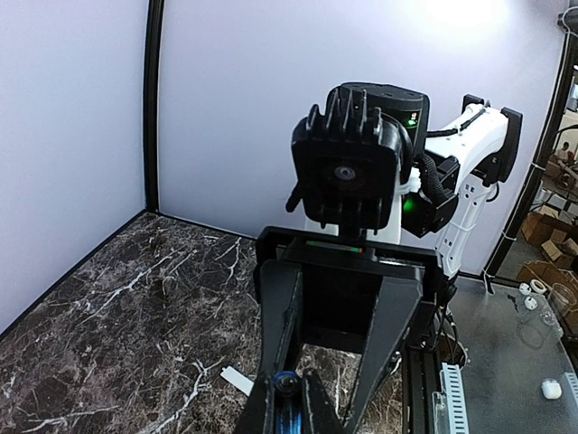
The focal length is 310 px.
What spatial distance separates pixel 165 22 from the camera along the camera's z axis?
66.2cm

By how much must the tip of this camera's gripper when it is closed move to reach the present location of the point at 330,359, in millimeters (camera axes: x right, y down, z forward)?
(85, 193, 409)

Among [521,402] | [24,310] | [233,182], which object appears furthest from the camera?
[233,182]

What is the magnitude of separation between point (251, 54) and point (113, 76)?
33.7 cm

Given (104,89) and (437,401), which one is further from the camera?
(104,89)

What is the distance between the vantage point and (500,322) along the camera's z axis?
605mm

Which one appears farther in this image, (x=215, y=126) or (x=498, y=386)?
(x=215, y=126)

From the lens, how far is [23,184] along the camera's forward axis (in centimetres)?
44.1

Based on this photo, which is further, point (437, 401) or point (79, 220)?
point (79, 220)

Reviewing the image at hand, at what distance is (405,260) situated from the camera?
0.156 m

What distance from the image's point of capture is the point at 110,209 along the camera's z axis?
0.726m

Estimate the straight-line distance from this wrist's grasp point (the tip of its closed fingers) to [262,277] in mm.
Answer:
61

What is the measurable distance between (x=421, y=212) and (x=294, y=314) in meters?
0.153

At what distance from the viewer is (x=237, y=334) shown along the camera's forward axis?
527mm

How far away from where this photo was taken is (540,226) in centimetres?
261.9

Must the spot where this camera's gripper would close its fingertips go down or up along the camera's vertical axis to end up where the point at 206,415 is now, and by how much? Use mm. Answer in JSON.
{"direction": "down", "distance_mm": 232}

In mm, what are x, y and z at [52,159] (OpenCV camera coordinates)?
(-464, -119, 503)

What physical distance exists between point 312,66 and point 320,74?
0.025 metres

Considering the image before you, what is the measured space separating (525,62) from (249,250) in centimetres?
81.1

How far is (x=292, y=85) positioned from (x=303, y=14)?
173 millimetres

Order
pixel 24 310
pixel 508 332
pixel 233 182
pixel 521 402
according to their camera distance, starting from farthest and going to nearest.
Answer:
pixel 233 182 → pixel 508 332 → pixel 24 310 → pixel 521 402

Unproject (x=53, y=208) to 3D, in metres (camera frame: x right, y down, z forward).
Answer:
(-0.480, -0.021, 0.532)

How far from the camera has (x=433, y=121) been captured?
62.4cm

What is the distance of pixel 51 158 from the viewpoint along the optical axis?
1.631 ft

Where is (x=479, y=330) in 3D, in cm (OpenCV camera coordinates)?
(45.3, 25.6, 57.9)

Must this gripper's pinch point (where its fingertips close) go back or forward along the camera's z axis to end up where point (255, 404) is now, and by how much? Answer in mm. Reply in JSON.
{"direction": "back", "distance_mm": 22}

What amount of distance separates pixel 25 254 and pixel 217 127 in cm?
55.0
